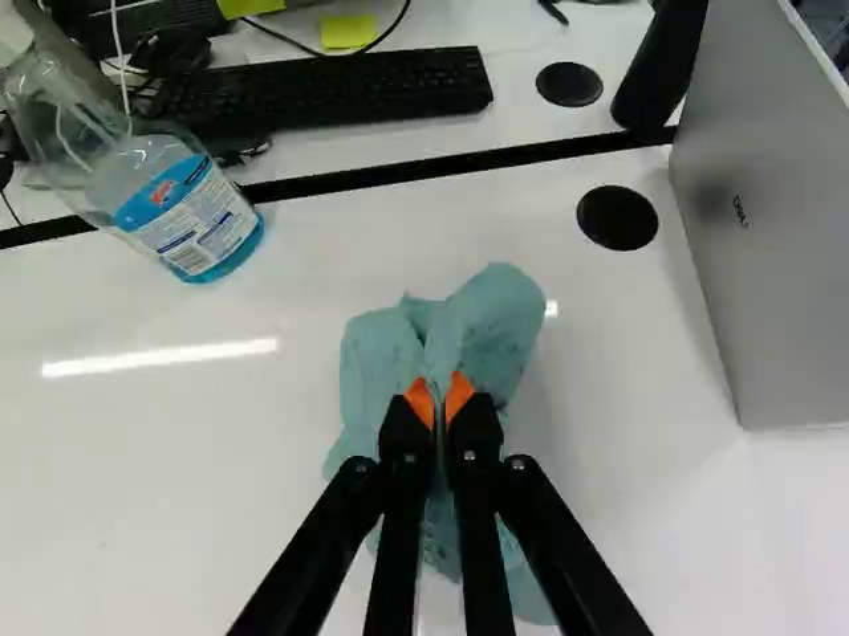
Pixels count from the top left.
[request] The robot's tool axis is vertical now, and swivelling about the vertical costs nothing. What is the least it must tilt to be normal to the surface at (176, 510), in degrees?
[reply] 0
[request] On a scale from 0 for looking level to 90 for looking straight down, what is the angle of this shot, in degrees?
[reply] 69
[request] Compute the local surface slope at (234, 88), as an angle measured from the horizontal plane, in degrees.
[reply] 2
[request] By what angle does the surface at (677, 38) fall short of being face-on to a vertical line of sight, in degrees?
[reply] 89
